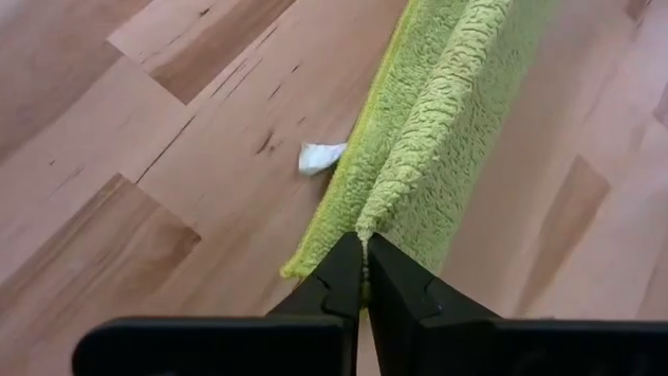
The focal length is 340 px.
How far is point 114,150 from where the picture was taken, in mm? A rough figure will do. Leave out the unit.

142

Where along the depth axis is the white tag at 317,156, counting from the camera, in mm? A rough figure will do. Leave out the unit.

165

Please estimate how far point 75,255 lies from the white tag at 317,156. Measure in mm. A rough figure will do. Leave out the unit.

106

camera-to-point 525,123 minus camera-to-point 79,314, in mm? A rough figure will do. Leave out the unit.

74

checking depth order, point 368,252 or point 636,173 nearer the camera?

point 368,252

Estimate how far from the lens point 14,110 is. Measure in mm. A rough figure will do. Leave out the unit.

134

